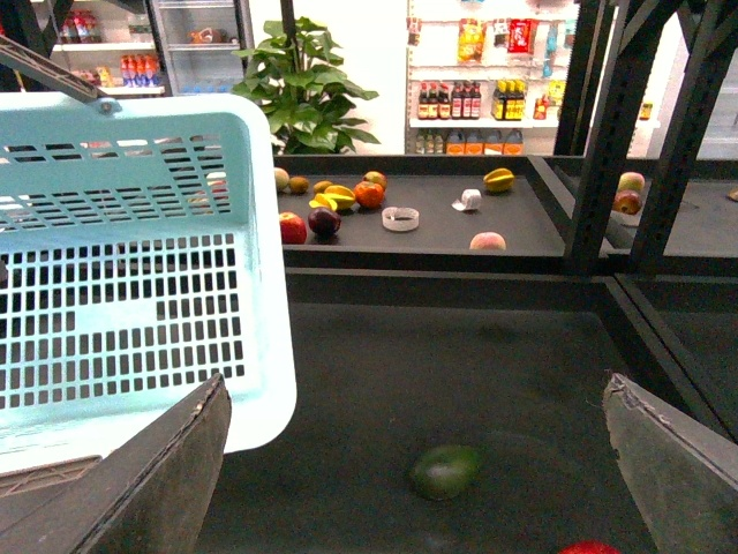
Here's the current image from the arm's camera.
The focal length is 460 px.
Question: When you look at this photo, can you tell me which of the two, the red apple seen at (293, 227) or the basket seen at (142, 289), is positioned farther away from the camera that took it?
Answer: I think the red apple.

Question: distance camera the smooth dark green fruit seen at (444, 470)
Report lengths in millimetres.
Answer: 537 mm, roughly.

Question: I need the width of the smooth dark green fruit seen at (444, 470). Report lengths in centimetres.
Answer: It's about 8.1 cm across.

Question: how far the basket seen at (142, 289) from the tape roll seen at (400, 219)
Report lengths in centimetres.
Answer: Just about 83.4 cm.

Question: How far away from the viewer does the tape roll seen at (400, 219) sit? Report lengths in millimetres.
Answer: Maybe 1239 mm.

